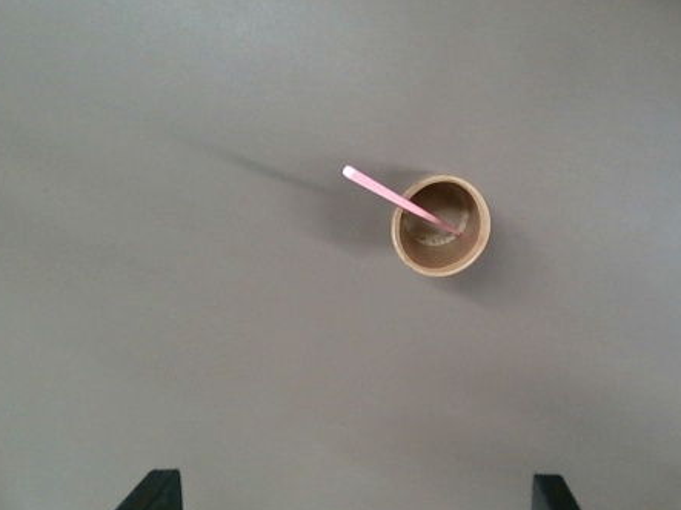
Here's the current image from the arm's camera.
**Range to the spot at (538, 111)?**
56.9 cm.

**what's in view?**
A round container with a thin stick in it on a plain grey surface, plus two dark gripper tips at the bottom edge.

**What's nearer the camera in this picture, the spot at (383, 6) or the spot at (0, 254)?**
The spot at (383, 6).

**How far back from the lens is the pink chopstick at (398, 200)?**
46.2 cm.

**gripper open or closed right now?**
It's open, with the two fingertips well apart.

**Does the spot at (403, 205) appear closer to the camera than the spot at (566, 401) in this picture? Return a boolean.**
True

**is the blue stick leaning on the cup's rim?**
There's a stick leaning on the rim, but it's pink, not blue.

